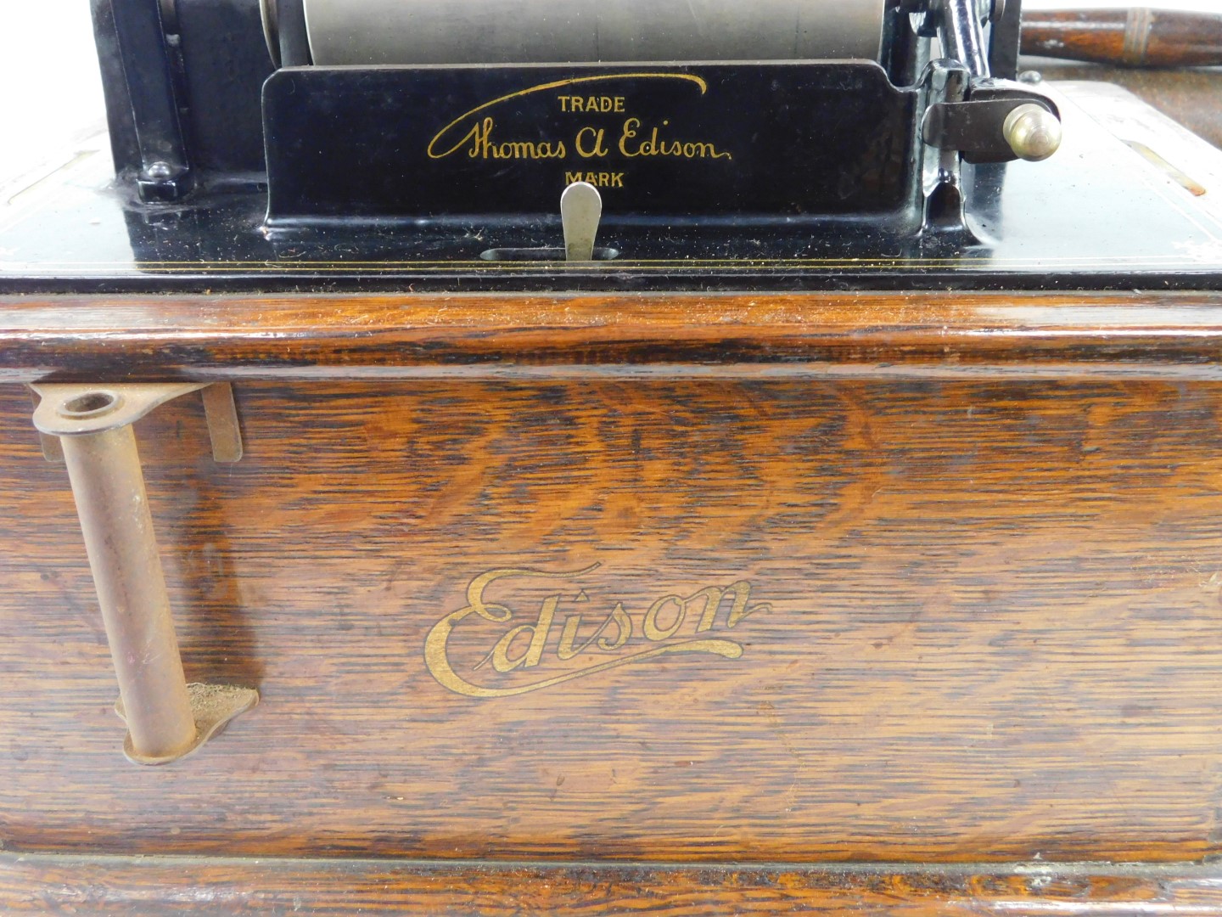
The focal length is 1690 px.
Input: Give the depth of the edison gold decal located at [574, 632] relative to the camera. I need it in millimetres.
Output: 321 millimetres
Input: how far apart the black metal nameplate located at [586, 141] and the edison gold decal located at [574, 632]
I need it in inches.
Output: 3.7 inches
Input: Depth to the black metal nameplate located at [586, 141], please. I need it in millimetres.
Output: 326 millimetres
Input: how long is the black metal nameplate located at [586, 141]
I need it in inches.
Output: 4.9 inches
